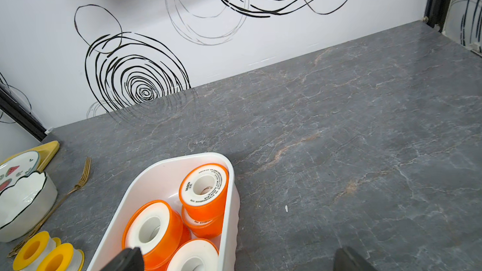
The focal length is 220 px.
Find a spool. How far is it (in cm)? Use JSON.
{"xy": [205, 182], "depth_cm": 30.1}
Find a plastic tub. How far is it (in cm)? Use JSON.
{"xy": [157, 182], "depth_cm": 34.0}
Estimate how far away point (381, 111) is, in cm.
34.5
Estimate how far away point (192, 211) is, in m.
0.27
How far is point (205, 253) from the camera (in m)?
0.25
